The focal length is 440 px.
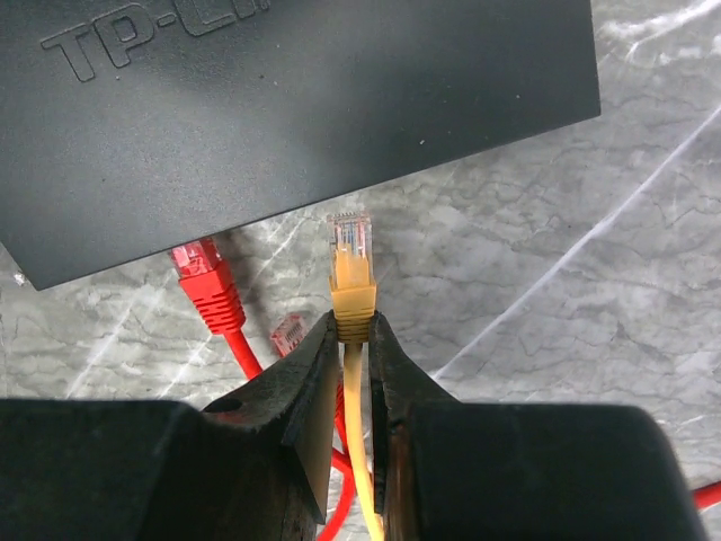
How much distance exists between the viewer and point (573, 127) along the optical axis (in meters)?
0.128

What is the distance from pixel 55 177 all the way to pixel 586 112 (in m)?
0.132

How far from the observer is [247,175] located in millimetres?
112

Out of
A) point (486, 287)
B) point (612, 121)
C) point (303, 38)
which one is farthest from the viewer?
point (486, 287)

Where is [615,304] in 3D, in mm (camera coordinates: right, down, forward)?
(85, 13, 152)

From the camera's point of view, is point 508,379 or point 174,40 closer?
point 174,40

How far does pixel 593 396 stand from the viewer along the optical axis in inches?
6.67

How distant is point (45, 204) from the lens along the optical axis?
116mm

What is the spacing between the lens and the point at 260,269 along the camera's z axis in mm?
150

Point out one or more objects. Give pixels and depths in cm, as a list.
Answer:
- yellow plug (353, 282): 12.8 cm

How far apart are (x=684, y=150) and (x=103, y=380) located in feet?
0.712

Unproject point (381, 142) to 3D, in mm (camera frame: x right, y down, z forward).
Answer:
(3, -30, 107)

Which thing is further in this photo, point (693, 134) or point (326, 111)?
point (693, 134)

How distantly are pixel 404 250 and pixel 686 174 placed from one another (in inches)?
3.47

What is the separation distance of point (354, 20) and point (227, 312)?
0.091m

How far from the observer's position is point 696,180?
13.3cm

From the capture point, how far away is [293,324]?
0.158m

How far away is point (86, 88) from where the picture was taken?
0.103 metres
